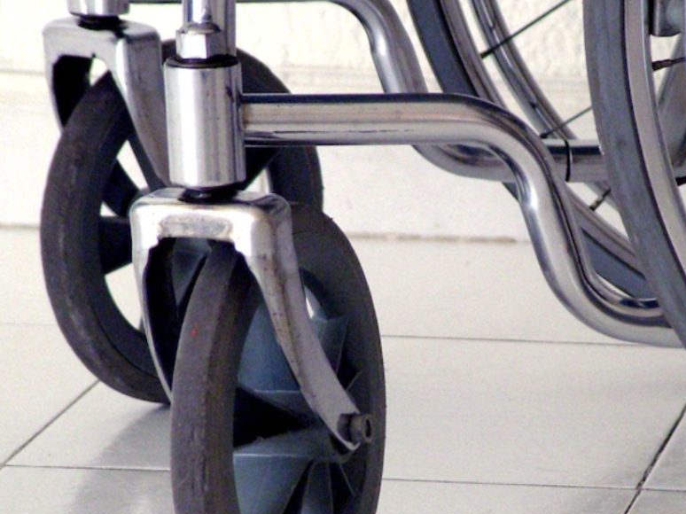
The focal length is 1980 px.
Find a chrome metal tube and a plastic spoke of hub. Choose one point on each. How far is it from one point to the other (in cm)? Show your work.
Chrome metal tube: at (475, 131), depth: about 88.3 cm
Plastic spoke of hub: at (114, 243), depth: about 110.1 cm
Gap in the image plane: about 20.2 cm
Depth gap = 110.1 - 88.3 = 21.8 cm
Total distance = sqrt(gap in the image plane^2 + depth gap^2) = sqrt(20.2^2 + 21.8^2) = 29.7 cm
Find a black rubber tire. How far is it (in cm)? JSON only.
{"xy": [239, 413], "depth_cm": 88.7}
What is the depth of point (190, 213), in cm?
85.2
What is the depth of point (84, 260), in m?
1.079
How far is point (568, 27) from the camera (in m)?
1.438
